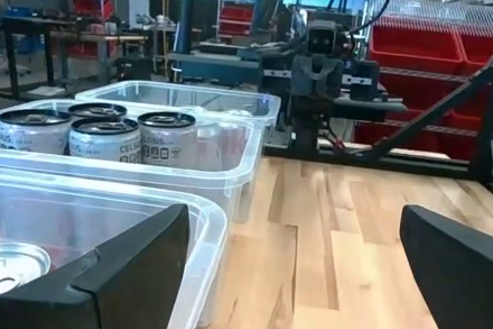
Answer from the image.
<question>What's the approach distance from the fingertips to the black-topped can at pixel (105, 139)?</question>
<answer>17.8 cm</answer>
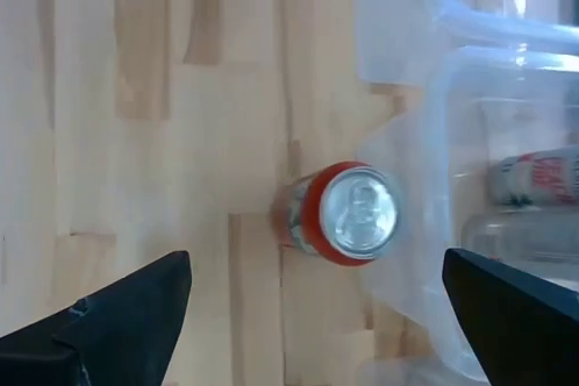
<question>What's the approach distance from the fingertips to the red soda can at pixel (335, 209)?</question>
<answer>10.8 cm</answer>
